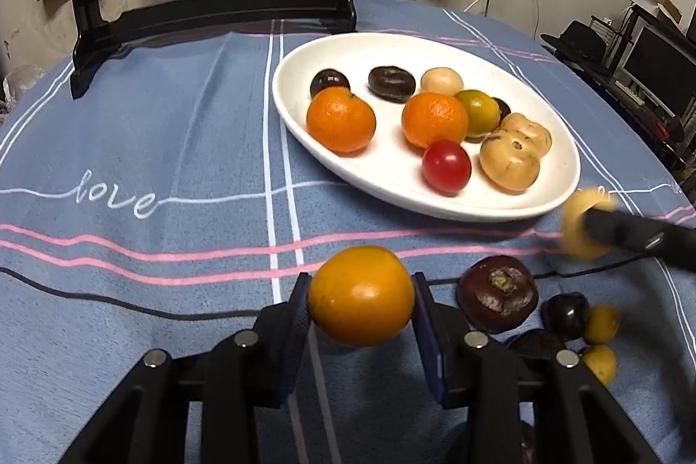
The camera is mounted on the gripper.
Along the camera's viewing axis, the black stand at pixel 212,5 is 12 inches out.
The estimated depth of the orange-yellow fruit at pixel 360,294 from the camera is 4 inches.
